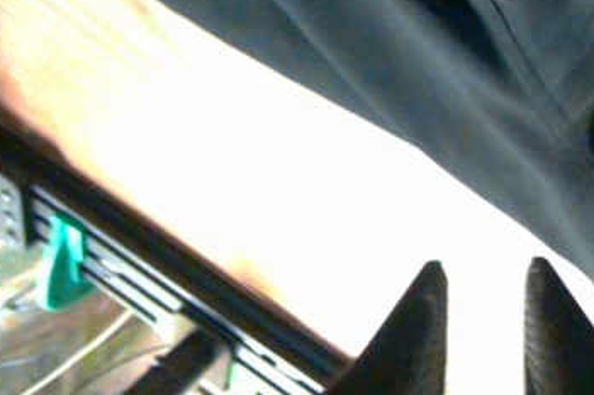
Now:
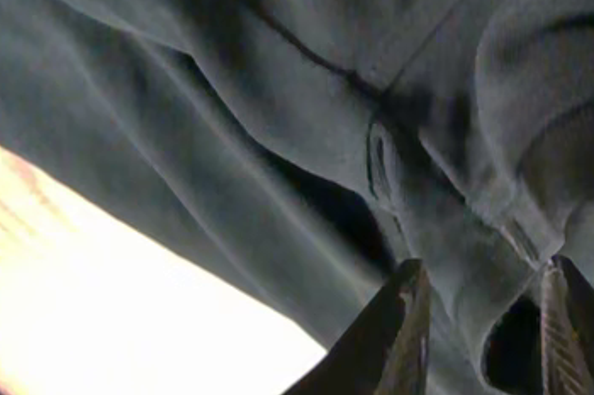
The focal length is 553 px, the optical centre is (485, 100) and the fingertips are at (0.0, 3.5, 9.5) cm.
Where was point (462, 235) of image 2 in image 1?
[573, 21]
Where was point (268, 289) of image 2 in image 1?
[375, 98]
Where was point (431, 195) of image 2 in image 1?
out of view
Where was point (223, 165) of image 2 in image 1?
out of view
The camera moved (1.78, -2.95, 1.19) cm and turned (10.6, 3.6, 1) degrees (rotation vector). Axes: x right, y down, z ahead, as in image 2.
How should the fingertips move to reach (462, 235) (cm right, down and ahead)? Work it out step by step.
In image 1: (573, 21)
Lens distortion: small
Without the rotation = (573, 21) rotated by (-10.6, -3.6, -1) degrees = (536, 123)
Disparity in y = 123 − 235 = -112 px
Pixels from centre = 123 − 100 = 23 px
Depth = (focal length × move down − pixels from centre × move ahead) ÷ disparity = (553 × (-2.95) − 23 × 1.19) ÷ (-112) = (-1631.35 − 27.37) ÷ (-112) = -1658.72 ÷ (-112) = 14.8 cm
Right of the camera = (x − centre x) × depth ÷ focal length = (462 − 485) × 14.8 ÷ 553 = -0.6 cm
Down from the camera = (y − centre y) × depth ÷ focal length = (235 − 100) × 14.8 ÷ 553 = 3.6 cm
Offset = (right, down, depth) − fingertips = (-0.6, 3.6, 14.8) − (0.0, 3.5, 9.5) = (-0.6, 0.1, 5.3) cm
Between the fingers? no
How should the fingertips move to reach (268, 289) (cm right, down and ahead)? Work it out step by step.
In image 1: (375, 98)
Lens distortion: small
Without the rotation = (375, 98) rotated by (-10.6, -3.6, -1) degrees = (337, 205)
Disparity in y = 205 − 289 = -84 px
Pixels from centre = 205 − 100 = 105 px
Depth = (focal length × move down − pixels from centre × move ahead) ÷ disparity = (553 × (-2.95) − 105 × 1.19) ÷ (-84) = (-1631.35 − 124.95) ÷ (-84) = -1756.3 ÷ (-84) = 20.9 cm
Right of the camera = (x − centre x) × depth ÷ focal length = (268 − 485) × 20.9 ÷ 553 = -8.2 cm
Down from the camera = (y − centre y) × depth ÷ focal length = (289 − 100) × 20.9 ÷ 553 = 7.1 cm
Offset = (right, down, depth) − fingertips = (-8.2, 7.1, 20.9) − (0.0, 3.5, 9.5) = (-8.2, 3.6, 11.4) cm
Between the fingers? no
